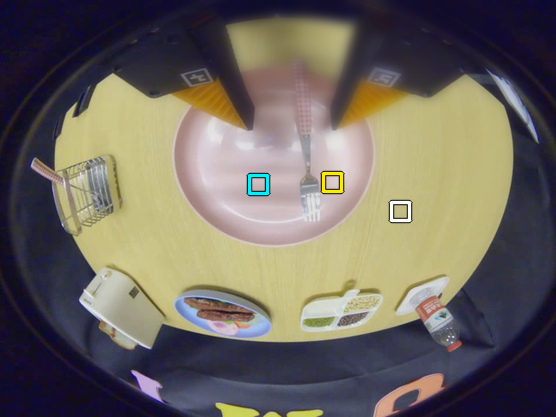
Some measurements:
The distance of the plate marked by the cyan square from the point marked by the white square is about 19 centimeters.
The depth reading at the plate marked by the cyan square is 20 centimeters.
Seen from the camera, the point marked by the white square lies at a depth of 21 centimeters.
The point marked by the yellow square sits 19 centimeters from the camera.
